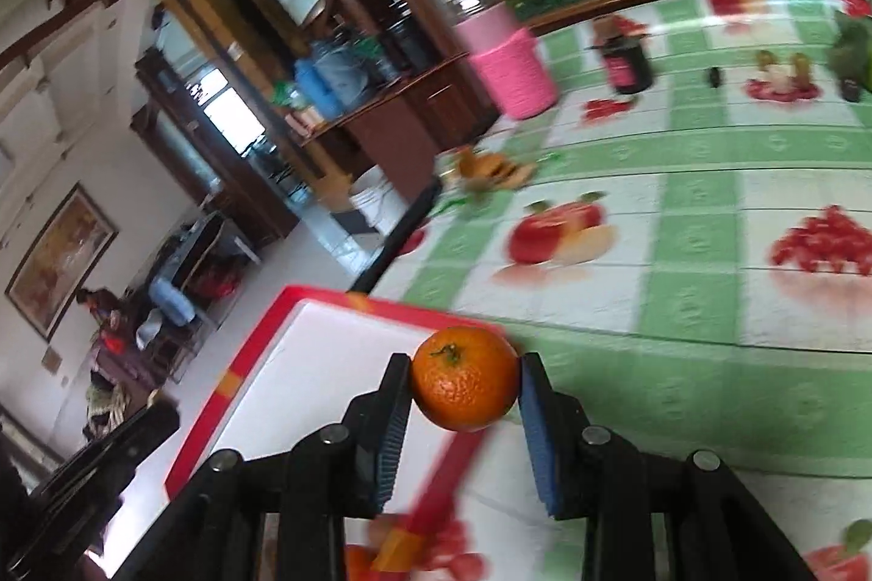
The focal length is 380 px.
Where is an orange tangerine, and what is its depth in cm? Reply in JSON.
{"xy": [464, 386], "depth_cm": 10.7}
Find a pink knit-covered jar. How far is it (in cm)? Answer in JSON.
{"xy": [516, 71], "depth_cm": 39.1}
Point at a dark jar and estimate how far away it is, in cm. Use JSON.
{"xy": [628, 64], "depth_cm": 32.9}
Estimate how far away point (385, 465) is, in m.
0.07
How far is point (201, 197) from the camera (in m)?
3.92
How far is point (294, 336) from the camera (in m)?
0.34
